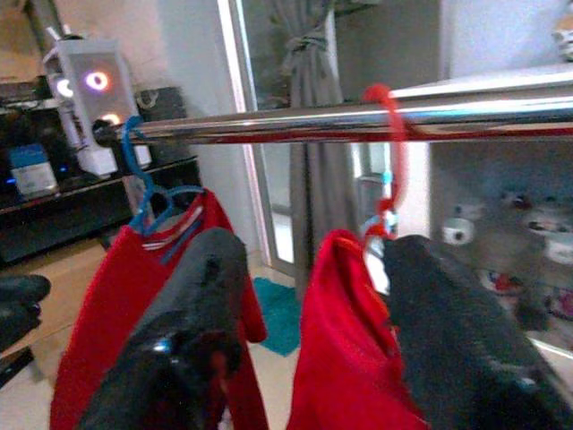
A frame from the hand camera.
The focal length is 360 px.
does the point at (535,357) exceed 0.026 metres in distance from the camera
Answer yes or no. Yes
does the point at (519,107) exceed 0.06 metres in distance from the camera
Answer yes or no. Yes
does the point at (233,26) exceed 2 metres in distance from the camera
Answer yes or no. No
